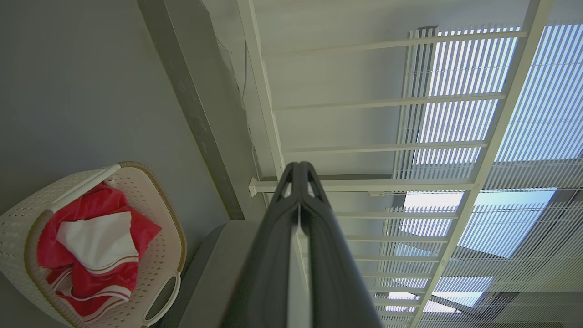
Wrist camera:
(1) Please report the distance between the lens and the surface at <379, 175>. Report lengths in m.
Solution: 1.056 m
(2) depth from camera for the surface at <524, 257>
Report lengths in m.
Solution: 1.159 m
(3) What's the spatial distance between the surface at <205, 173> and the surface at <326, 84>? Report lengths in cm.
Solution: 58.7 cm
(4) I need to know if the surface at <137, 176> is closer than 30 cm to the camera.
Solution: no
